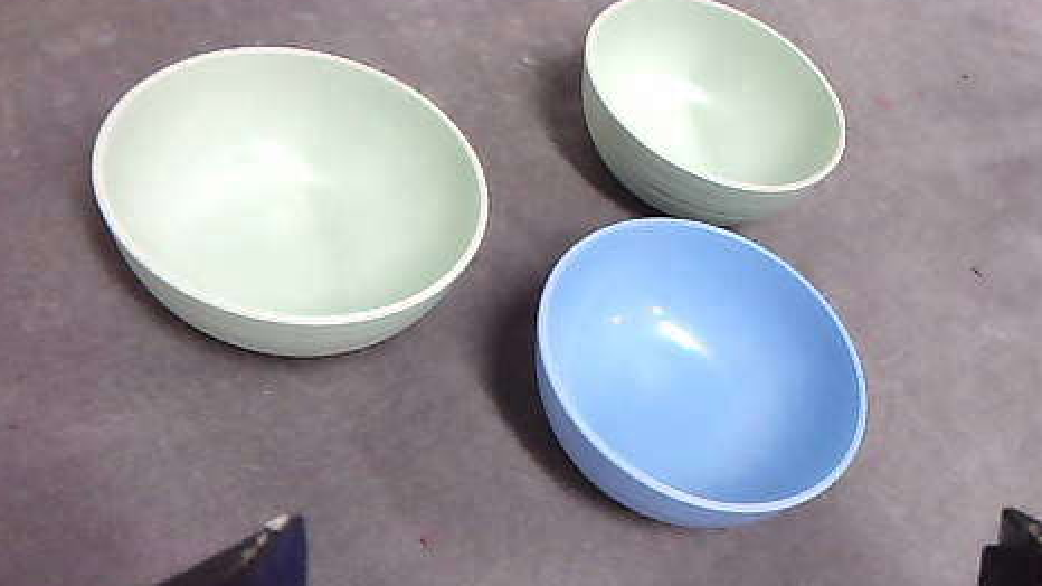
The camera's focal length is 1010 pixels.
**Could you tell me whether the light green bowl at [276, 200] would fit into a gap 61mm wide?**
no

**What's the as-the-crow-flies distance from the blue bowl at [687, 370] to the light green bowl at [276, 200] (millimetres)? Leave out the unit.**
190

